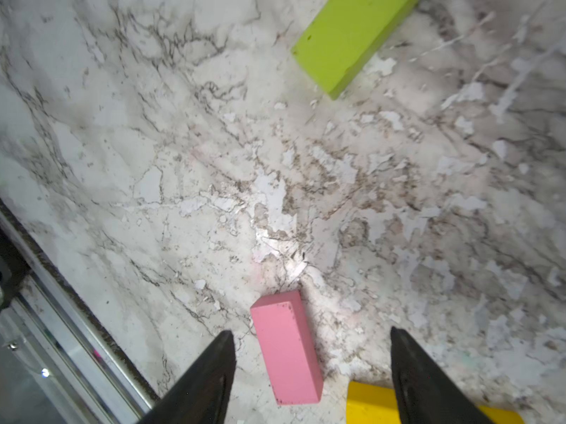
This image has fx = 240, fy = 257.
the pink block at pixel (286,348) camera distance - 5.6 inches.
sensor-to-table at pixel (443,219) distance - 4.7 inches.
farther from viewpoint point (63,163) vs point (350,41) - Point (63,163).
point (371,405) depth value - 5.2 inches.
